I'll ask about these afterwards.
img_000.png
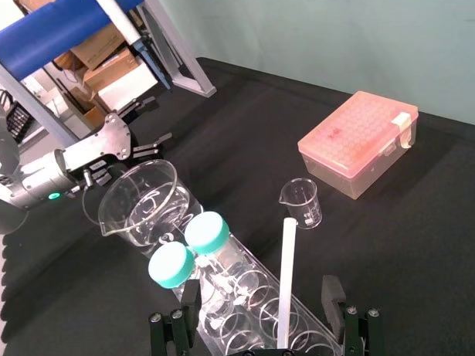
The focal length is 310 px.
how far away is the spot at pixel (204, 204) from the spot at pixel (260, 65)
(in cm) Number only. 87.5
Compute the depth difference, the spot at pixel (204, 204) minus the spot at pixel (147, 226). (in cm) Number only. 14.9
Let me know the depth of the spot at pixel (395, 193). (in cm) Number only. 33.4
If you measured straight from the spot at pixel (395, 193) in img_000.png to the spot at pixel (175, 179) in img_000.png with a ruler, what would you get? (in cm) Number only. 24.1
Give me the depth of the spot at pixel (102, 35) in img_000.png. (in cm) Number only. 162.9
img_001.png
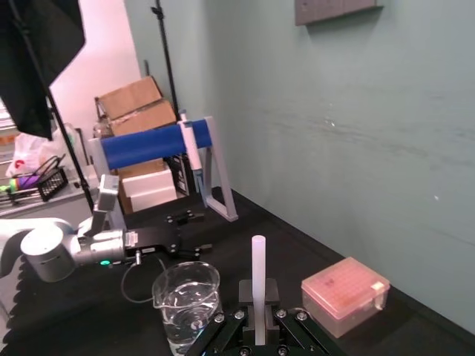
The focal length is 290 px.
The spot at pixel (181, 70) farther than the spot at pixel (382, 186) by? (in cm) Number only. 94.9
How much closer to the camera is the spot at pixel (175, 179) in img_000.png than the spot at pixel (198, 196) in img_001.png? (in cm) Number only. 65.4
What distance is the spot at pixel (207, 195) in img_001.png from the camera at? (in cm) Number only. 89.8
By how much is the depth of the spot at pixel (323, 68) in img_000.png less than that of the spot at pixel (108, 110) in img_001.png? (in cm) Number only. 82.4
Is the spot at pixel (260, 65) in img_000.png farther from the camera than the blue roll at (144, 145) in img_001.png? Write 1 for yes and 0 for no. 1
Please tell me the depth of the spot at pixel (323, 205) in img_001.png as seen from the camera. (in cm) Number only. 103.0
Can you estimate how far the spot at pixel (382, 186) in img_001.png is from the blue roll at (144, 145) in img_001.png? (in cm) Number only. 63.2
